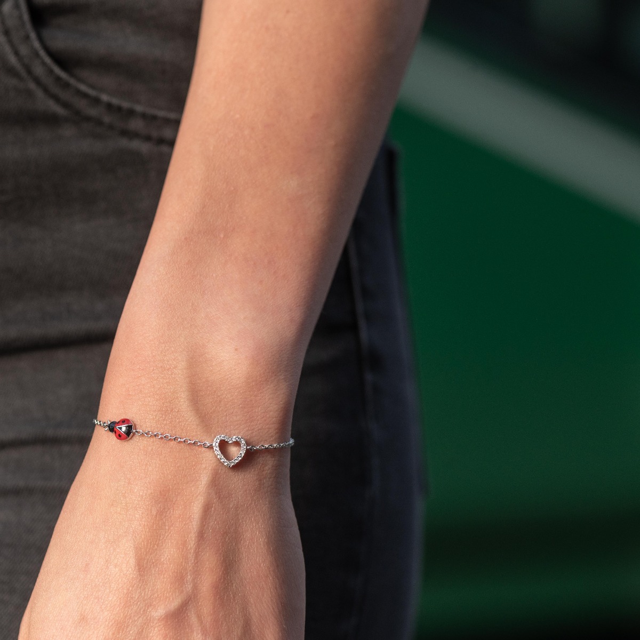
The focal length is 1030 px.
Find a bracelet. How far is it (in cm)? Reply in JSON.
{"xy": [130, 429], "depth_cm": 28.2}
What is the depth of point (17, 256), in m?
0.338
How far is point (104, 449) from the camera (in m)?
0.286
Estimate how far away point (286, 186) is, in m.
0.298
